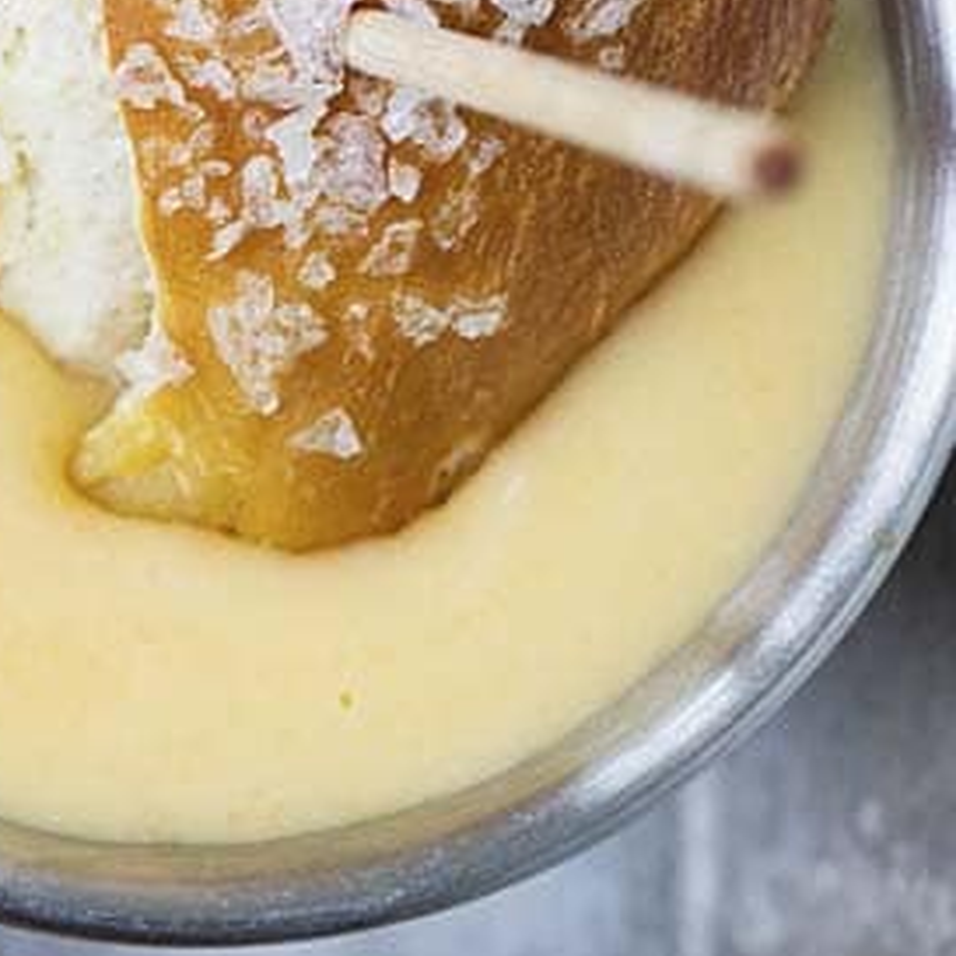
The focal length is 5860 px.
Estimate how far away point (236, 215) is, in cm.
26.0
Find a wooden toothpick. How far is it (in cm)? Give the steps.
Position in the image: (583, 106)
Edge pixels: (344, 33), (800, 173)
Size in pixels = √((800 - 344)² + (173 - 33)²) = 477 px
Physical size ≈ 1.9 cm
Depth = focal length · physical size / size in pixels = 5860 · 1.9 / 477 = 23.3 cm
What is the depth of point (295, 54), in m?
0.26
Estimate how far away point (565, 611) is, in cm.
27.4
